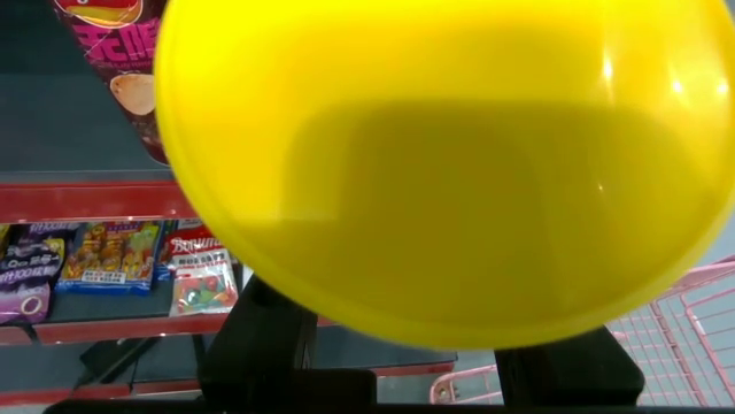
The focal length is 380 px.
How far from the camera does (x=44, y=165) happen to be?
34.1 cm

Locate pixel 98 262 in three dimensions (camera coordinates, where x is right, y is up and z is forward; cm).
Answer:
(-50.3, -9.2, 69.0)

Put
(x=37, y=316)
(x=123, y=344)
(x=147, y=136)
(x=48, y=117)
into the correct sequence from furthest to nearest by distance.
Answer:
(x=123, y=344) > (x=37, y=316) > (x=48, y=117) > (x=147, y=136)

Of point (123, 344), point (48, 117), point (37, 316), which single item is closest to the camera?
point (48, 117)

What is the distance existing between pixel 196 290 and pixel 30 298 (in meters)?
0.287

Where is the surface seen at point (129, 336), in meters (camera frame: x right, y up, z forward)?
(-0.449, -0.230, 0.697)

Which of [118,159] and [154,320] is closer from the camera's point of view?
[118,159]

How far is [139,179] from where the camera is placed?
33.8cm

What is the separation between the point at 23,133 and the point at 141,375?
853 millimetres

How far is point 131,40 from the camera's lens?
23.9 centimetres

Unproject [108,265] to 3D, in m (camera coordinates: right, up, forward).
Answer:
(-0.483, -0.096, 0.689)

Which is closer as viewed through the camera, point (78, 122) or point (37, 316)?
point (78, 122)

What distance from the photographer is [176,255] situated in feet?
2.320

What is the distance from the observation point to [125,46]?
241 mm

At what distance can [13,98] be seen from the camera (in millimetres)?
385

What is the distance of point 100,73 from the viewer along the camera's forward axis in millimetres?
258

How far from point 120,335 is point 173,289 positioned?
0.127 m

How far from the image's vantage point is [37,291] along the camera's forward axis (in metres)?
0.671

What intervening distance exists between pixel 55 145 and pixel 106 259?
418mm

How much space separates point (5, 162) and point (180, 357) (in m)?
0.824

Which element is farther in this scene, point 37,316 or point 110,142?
point 37,316

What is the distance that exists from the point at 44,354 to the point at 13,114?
907mm

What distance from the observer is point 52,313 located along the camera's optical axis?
0.668 meters
